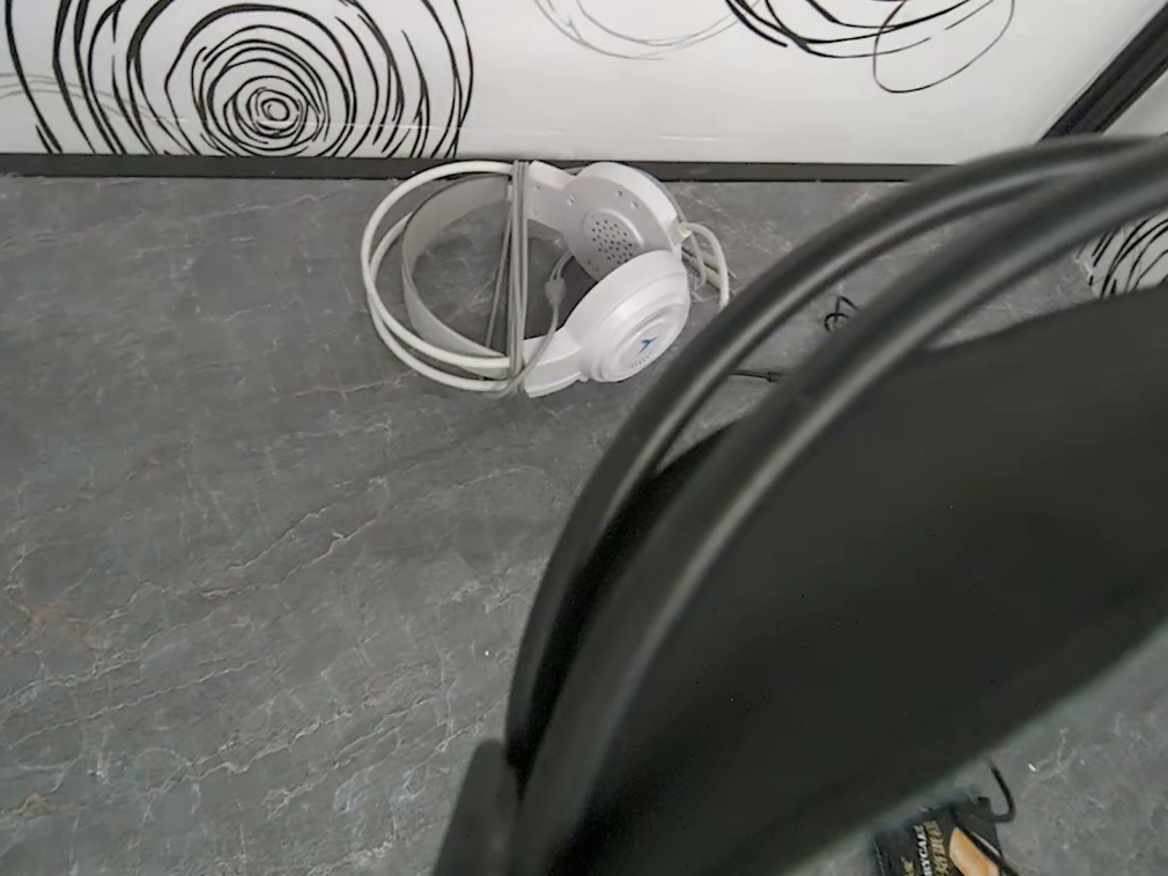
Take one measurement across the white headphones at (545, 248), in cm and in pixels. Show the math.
Physical size ≈ 16.3 cm
Endpoints: (545, 163), (545, 394)
Size in pixels = 394 - 163 = 231 px
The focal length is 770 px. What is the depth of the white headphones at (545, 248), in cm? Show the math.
Distance from the camera = focal length × physical size / size in pixels = 770 × 16.3 / 231 = 54.3 cm
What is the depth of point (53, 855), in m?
0.351
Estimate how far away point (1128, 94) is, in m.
0.731
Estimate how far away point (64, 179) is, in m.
0.541
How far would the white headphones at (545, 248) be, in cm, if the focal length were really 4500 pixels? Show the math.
Distance from the camera = focal length × physical size / size in pixels = 4500 × 16.3 / 231 = 317.5 cm
